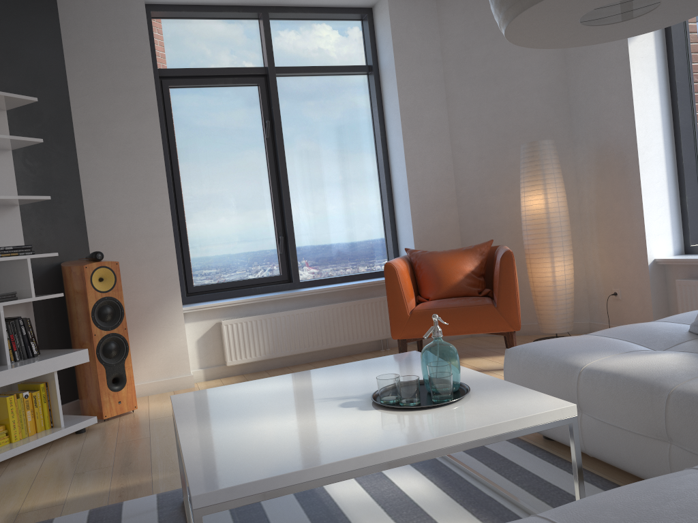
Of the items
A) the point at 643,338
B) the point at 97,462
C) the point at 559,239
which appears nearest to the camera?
the point at 643,338

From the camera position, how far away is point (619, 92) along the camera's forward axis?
4.31 metres

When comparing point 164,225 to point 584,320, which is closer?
point 164,225

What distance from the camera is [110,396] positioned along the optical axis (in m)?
3.85

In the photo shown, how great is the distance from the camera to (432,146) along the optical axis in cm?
520

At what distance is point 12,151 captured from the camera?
12.6 ft

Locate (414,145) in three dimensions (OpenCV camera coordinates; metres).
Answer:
(0.55, -0.99, 5.15)

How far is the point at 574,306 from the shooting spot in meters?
4.93

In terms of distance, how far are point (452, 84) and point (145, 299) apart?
309 centimetres

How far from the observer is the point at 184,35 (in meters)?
4.98

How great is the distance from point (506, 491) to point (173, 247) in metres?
3.14

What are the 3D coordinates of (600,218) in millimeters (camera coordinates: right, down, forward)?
(1932, -327, 4638)

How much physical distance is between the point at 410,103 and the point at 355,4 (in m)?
1.01

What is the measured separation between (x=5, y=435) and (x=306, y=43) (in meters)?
3.81

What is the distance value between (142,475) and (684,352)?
2.38 meters

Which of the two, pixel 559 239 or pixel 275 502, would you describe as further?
pixel 559 239

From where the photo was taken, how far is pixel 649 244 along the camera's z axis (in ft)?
14.0

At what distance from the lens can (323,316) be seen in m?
4.93

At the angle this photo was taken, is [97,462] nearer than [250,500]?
No

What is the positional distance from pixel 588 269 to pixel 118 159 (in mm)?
3700

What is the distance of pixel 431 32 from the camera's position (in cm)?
519

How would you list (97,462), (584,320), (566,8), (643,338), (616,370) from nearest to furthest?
1. (566,8)
2. (616,370)
3. (643,338)
4. (97,462)
5. (584,320)

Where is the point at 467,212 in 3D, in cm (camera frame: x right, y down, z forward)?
(103, -43, 525)
